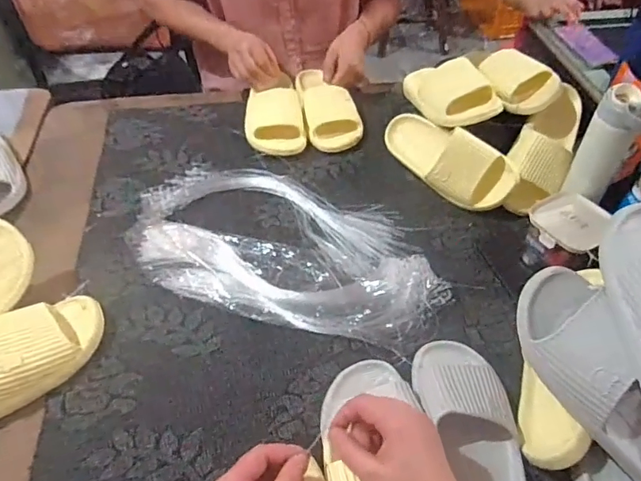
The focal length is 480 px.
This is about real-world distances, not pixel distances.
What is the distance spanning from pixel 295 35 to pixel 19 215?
0.607 meters

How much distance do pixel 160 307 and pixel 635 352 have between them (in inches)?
22.38

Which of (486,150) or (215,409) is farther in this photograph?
(486,150)

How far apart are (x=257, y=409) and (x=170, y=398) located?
0.338ft

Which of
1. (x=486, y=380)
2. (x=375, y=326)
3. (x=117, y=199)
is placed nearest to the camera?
(x=486, y=380)

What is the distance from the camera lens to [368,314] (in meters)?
0.630

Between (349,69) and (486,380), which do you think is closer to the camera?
(486,380)

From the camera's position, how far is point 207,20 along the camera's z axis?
3.376 ft

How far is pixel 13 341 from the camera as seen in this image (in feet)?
1.940

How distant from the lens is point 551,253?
666mm

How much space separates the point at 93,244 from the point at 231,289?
0.231 metres

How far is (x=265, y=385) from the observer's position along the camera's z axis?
58.9 cm

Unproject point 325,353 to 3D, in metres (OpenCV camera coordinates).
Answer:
(0.009, 0.144, 0.610)

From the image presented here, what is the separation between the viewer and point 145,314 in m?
0.674

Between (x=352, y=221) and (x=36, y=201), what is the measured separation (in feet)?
1.639

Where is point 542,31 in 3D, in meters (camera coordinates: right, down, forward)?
(0.488, -0.458, 1.020)

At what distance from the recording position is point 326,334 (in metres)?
0.625

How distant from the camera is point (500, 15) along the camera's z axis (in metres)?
2.530

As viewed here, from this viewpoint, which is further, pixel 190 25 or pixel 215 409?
pixel 190 25

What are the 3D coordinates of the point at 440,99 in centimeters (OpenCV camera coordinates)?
(20.3, -23.5, 79.8)

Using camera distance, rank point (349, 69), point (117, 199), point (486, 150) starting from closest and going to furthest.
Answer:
point (486, 150) < point (117, 199) < point (349, 69)

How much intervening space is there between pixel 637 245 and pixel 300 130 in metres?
0.617

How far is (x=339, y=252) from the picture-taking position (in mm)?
720
